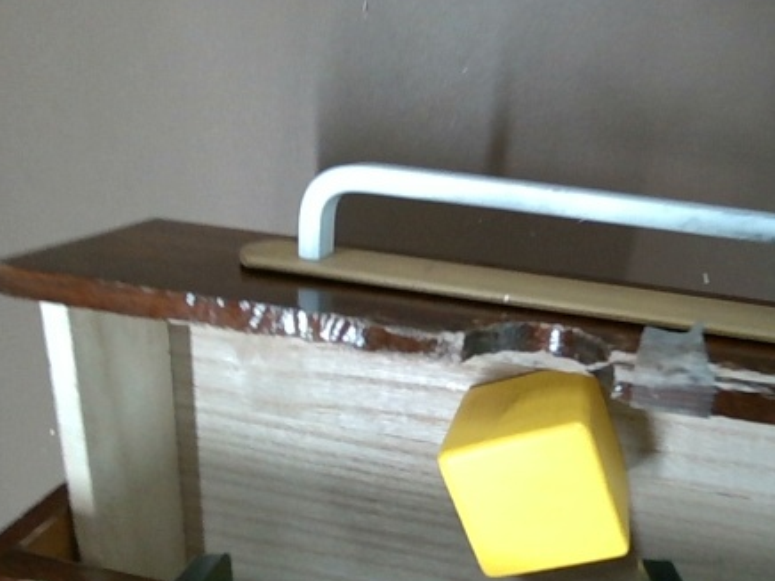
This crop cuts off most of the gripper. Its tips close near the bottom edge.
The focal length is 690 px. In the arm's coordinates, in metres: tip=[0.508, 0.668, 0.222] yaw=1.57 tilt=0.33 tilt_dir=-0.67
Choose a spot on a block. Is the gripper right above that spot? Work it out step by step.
Block: at (535, 475)
Spot straight below the gripper: (488, 449)
Offset right in the image ≈ 0.015 m
Offset up in the image ≈ -0.007 m
Image right, in the arm's axes = (cos(yaw), sin(yaw)) = (cos(1.57), sin(1.57)) = (0.001, 1.000)
Image up, in the arm's axes = (-sin(yaw), cos(yaw)) = (-1.000, 0.001)
Move = offset right · image right + offset up · image up = 0.015 · (0.001, 1.000) + (-0.007) · (-1.000, 0.001) = (0.007, 0.015) m
Goal = tip + move = (0.508, 0.668) + (0.007, 0.015) = (0.515, 0.683) m
Distance to move = √(0.007² + 0.015²) = 0.017 m
Lined up (within 0.02 m)? 0.017 < 0.02, so yes
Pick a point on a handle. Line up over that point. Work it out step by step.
Handle: at (573, 208)
Spot straight below the gripper: (488, 449)
Offset right in the image ≈ 0.022 m
Offset up in the image ≈ 0.072 m
Image right, in the arm's axes = (cos(yaw), sin(yaw)) = (cos(1.57), sin(1.57)) = (0.001, 1.000)
Image up, in the arm's axes = (-sin(yaw), cos(yaw)) = (-1.000, 0.001)
Move = offset right · image right + offset up · image up = 0.022 · (0.001, 1.000) + 0.072 · (-1.000, 0.001) = (-0.072, 0.022) m
Goal = tip + move = (0.508, 0.668) + (-0.072, 0.022) = (0.436, 0.690) m
Distance to move = √((-0.072)² + 0.022²) = 0.075 m
Already lined up (within 0.02 m)? 0.075 ≥ 0.02, so no
